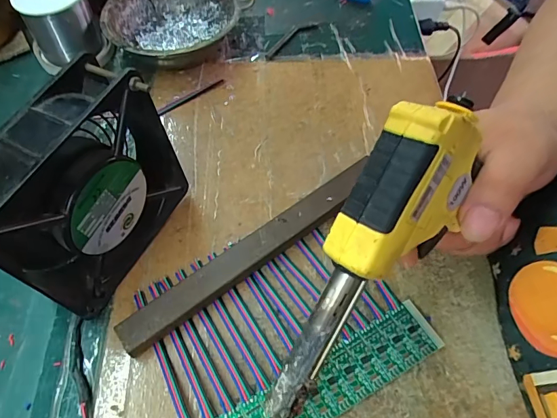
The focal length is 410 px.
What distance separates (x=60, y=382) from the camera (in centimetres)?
24.5

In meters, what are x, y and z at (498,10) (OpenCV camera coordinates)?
(0.460, -0.421, 0.927)

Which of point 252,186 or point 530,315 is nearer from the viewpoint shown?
point 530,315

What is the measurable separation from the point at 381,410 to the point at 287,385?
0.074 meters

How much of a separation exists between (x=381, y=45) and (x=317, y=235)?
0.738 ft

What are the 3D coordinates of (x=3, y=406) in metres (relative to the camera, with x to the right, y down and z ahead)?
(-0.169, 0.121, 0.237)

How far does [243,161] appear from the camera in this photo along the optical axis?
1.099 feet

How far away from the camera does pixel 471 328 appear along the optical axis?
27.5 centimetres

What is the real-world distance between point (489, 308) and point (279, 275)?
13.6cm

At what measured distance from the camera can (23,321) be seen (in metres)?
0.260

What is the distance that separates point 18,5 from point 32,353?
0.290 metres

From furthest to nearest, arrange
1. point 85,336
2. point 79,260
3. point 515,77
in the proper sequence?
point 515,77
point 85,336
point 79,260

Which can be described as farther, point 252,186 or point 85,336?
point 252,186

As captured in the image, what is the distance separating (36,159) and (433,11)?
1.744ft

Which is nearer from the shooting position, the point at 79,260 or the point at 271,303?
the point at 79,260

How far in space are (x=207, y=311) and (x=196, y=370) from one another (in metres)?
0.037

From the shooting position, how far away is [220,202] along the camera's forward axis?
0.312 meters

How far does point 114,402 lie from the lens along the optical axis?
0.238 metres

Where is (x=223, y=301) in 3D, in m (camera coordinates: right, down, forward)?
(-0.038, 0.062, 0.274)

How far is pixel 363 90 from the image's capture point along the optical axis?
379 mm

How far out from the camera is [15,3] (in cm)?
33.4

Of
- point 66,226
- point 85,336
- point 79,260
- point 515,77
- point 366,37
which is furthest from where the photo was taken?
point 366,37

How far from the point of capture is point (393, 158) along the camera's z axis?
0.188 metres
